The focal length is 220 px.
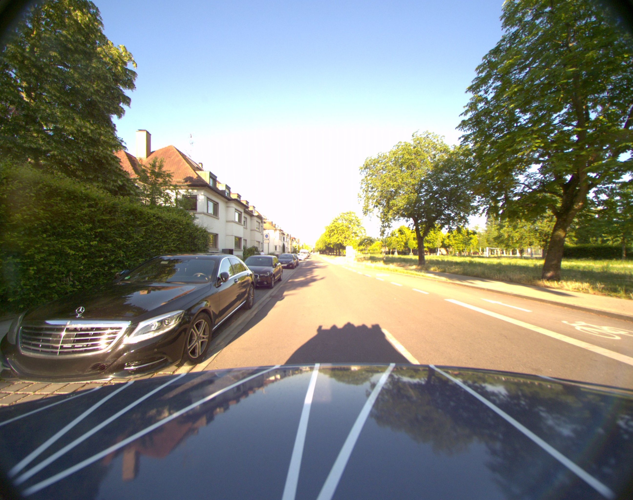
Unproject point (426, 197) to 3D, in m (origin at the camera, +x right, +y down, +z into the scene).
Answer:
(8.32, -4.18, 16.96)

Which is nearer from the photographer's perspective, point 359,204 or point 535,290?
point 535,290

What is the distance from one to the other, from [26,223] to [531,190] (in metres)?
16.4

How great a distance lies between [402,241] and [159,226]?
79.1m

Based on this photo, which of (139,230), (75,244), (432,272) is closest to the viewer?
(75,244)

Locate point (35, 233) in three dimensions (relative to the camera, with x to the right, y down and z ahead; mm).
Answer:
(-5815, -396, 4582)

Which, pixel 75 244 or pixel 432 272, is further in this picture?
pixel 432 272

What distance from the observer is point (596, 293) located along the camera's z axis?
272 inches

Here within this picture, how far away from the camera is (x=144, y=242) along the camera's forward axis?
7.70 m

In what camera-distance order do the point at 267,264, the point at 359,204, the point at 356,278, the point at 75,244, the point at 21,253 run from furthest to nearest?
the point at 359,204
the point at 356,278
the point at 267,264
the point at 75,244
the point at 21,253

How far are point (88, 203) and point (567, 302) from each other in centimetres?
1292

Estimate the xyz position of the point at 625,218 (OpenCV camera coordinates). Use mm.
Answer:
(11911, -1323, 8599)

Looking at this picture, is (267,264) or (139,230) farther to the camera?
(267,264)

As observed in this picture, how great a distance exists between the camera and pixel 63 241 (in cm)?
510

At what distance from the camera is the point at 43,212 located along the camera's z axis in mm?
4741

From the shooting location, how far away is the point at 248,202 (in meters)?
33.7

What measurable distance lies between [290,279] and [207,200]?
38.2 ft

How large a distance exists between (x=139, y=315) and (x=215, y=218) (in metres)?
19.8

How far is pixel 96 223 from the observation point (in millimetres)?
5777

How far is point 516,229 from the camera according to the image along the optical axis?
3242 centimetres

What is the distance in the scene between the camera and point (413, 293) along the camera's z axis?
8.44 metres

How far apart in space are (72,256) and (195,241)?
213 inches

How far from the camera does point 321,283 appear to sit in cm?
1199
